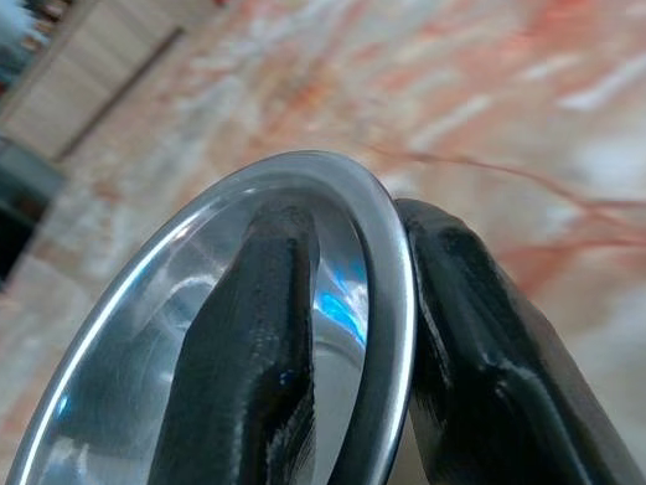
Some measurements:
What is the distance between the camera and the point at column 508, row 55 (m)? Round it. 0.23
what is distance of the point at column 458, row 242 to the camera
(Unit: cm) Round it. 8
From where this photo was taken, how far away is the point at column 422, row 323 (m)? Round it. 0.07
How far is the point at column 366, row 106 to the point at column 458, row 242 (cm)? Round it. 22
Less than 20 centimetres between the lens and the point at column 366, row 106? nope
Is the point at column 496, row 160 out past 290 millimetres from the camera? nope
